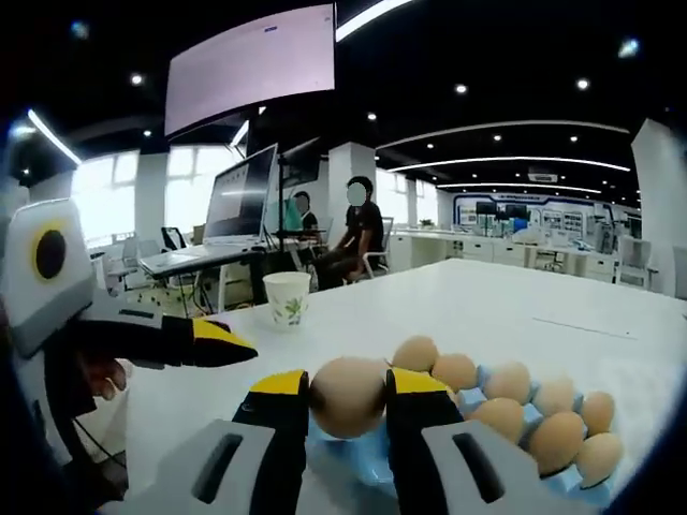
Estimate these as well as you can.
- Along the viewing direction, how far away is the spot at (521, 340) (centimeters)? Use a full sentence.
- Relative to the camera, the spot at (521, 340) sits at a depth of 25.2 cm.
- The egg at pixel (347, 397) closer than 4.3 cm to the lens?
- nope
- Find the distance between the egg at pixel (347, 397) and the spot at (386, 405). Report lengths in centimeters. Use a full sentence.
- The distance from the egg at pixel (347, 397) to the spot at (386, 405) is 1.9 cm.
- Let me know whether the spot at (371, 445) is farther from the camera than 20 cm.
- nope
